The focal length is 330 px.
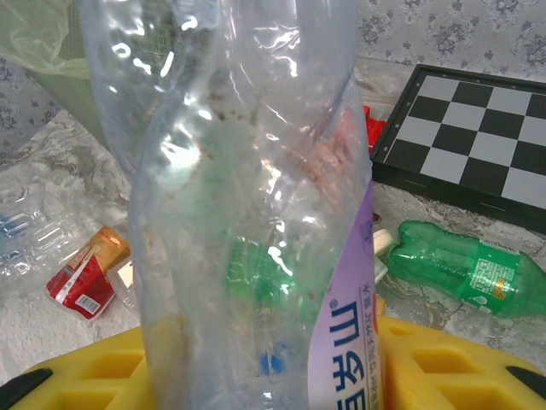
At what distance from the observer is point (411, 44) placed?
0.518 m

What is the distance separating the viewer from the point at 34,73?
36.5 cm

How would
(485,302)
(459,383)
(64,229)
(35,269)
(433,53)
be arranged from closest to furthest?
(459,383) → (485,302) → (35,269) → (64,229) → (433,53)

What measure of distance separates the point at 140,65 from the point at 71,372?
61mm

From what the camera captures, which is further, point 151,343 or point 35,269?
point 35,269

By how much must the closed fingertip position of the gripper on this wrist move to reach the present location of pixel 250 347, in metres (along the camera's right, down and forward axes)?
(-0.005, -0.011, -0.035)

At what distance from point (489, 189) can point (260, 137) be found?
0.350 m

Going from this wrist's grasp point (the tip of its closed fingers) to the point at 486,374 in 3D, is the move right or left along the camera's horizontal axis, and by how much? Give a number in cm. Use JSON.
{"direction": "right", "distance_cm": 3.7}

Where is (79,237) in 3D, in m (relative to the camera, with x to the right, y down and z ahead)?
(-0.262, 0.043, 0.445)

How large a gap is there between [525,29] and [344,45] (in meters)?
0.517

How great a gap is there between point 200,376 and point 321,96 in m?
0.058

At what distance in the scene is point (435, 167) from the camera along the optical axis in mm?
361

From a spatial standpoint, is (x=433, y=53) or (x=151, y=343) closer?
(x=151, y=343)

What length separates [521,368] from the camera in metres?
0.061

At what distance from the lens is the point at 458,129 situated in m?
0.383

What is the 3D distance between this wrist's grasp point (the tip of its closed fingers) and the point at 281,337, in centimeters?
3.8

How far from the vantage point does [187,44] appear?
0.065m

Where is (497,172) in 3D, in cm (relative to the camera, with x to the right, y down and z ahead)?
(23.3, -3.4, 34.3)

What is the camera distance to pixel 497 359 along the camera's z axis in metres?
0.064

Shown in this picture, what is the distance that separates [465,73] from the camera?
1.404ft

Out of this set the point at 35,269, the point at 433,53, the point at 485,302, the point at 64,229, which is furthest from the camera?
the point at 433,53

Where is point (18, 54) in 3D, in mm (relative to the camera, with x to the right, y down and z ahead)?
(-252, -149, 325)

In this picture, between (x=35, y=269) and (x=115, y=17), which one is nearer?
(x=115, y=17)

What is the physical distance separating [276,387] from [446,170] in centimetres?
35.9

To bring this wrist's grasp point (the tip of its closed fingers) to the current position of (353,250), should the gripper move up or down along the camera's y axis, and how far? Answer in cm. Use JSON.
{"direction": "up", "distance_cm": 2.7}

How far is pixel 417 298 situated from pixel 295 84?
0.322 m

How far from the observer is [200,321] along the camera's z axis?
61 mm
